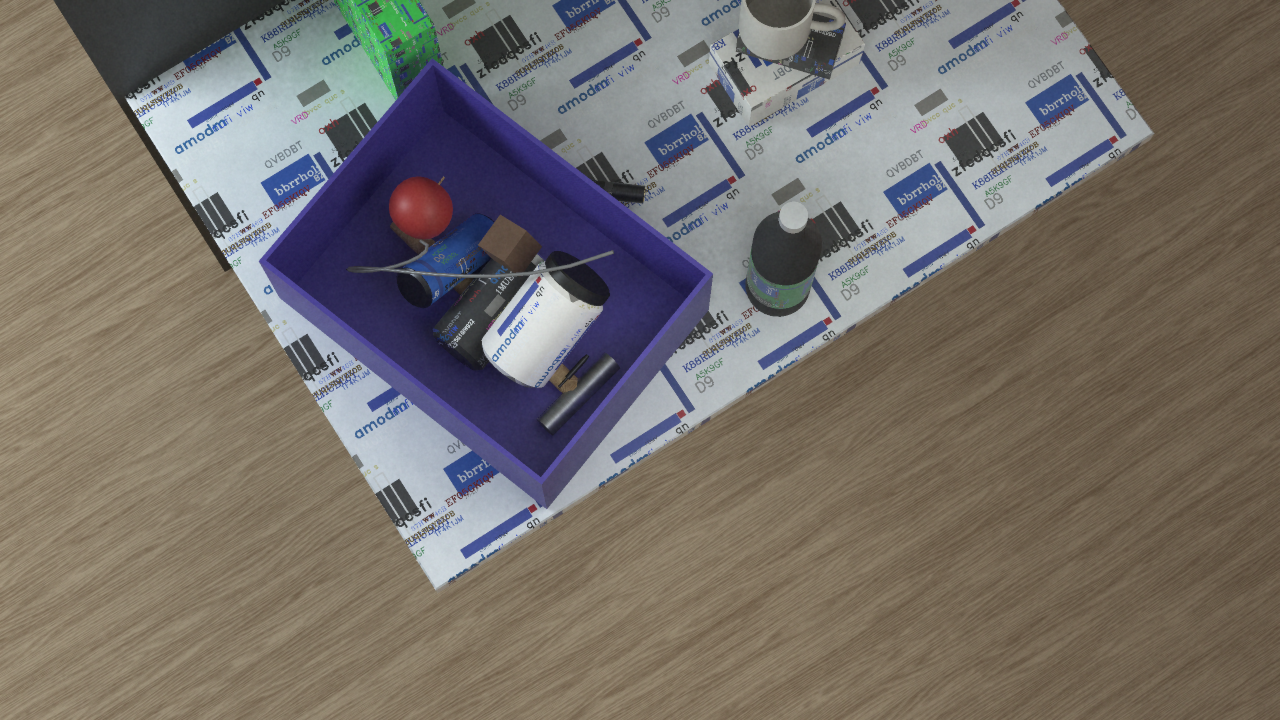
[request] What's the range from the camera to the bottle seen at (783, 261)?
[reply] About 275 cm
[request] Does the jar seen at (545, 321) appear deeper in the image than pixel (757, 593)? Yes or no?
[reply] No
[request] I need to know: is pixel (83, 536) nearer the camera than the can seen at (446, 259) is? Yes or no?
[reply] No
